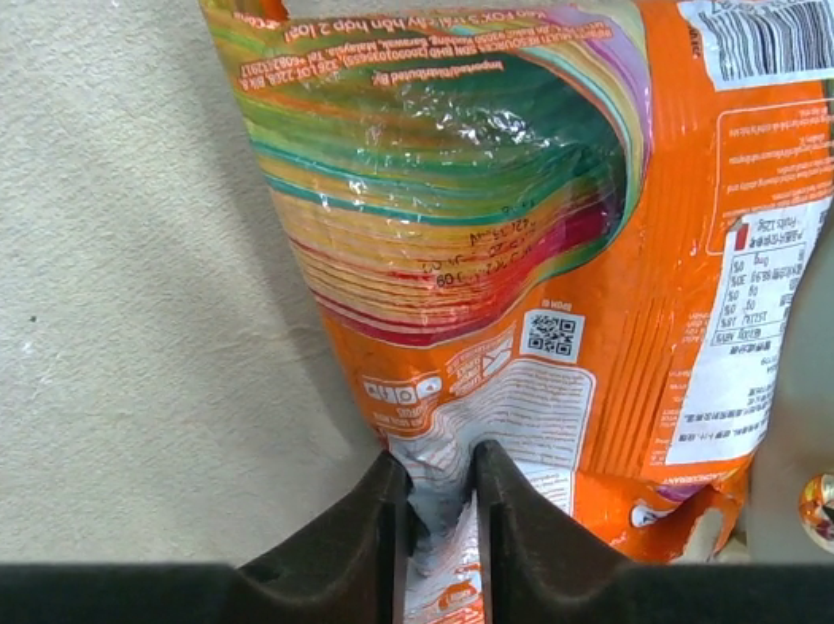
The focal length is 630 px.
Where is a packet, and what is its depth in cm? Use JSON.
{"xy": [552, 211], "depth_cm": 10.7}
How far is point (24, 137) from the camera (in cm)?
10.2
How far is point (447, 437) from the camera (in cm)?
12.8
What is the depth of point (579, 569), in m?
0.07
